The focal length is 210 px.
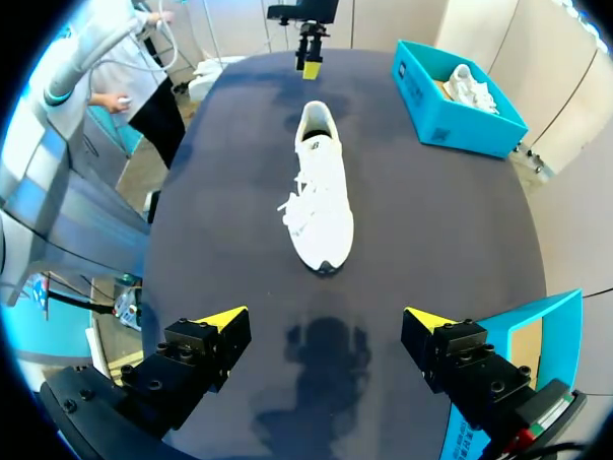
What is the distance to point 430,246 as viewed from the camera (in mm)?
342

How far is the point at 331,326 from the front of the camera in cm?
31.6

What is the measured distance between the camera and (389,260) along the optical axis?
1.125 ft

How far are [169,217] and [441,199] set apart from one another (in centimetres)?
59.4

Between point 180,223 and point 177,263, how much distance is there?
3.44 inches

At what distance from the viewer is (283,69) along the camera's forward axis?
598 millimetres

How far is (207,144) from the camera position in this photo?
48.8 cm

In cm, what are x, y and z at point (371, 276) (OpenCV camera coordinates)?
(10.8, 7.8, 33.7)

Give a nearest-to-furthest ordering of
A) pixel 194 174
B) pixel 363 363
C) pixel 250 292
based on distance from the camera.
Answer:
pixel 363 363 < pixel 250 292 < pixel 194 174

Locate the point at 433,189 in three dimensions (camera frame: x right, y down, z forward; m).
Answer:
(0.261, -0.086, 0.381)

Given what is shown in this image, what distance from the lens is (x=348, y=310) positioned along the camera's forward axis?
0.322m

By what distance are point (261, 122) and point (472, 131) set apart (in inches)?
20.45

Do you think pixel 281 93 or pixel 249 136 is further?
pixel 281 93

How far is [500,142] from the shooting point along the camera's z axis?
342mm

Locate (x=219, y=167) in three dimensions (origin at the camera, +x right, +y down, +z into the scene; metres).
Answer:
(-0.203, -0.145, 0.453)

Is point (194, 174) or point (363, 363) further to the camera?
point (194, 174)

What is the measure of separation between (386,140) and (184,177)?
49.0cm

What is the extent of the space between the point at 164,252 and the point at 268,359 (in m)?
0.308

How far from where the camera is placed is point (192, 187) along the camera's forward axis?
442mm

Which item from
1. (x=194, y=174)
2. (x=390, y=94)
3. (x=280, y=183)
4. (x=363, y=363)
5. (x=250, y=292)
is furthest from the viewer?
(x=390, y=94)

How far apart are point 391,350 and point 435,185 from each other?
0.337 metres

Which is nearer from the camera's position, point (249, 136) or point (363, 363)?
point (363, 363)

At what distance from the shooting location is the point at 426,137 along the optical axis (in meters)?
0.405
